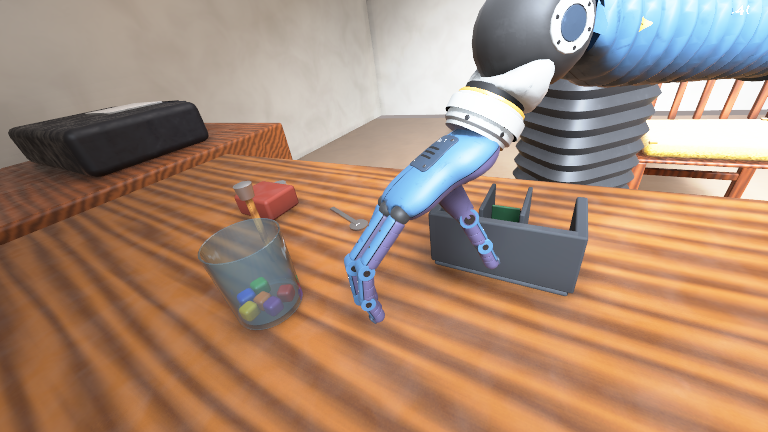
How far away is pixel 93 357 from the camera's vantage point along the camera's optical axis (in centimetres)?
39.3

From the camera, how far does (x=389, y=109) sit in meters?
4.818

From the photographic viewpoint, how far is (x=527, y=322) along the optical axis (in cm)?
34.9

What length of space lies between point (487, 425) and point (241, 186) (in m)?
0.425

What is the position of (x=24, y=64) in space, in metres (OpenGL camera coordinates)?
(-2.050, 0.864, -1.657)

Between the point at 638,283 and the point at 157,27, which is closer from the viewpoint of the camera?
the point at 638,283

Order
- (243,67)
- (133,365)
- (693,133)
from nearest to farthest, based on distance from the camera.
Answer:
(133,365) → (693,133) → (243,67)

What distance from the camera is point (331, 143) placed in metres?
3.888

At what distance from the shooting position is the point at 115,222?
766 mm

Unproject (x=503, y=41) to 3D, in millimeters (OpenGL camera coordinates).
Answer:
(86, 125, -208)

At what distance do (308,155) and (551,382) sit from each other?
357.9 centimetres

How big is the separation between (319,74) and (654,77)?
3.846m

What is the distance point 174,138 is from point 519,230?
143.4 cm

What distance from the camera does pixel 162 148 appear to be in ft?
3.992

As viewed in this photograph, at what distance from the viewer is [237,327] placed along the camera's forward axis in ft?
1.324

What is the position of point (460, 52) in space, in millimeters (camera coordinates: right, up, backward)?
(1021, 2182, -3877)

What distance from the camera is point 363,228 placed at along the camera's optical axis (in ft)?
1.874

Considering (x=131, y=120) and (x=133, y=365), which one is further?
(x=131, y=120)

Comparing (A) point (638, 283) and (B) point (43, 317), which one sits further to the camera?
(B) point (43, 317)

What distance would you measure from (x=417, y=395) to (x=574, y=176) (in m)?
1.000

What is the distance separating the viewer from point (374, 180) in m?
0.769

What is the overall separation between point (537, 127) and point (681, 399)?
963 millimetres

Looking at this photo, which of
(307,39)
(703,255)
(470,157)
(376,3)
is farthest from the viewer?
(376,3)
